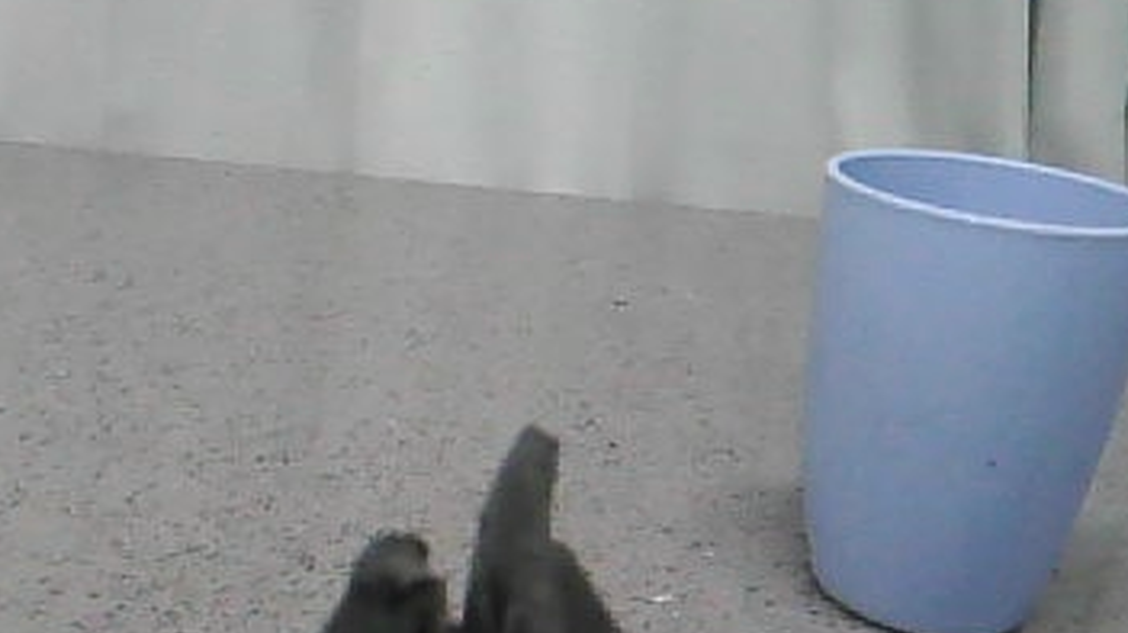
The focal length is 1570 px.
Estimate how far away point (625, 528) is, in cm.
42.1
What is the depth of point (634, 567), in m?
0.400
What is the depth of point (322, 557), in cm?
38.9
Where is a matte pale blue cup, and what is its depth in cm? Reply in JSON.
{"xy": [984, 284], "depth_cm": 33.8}
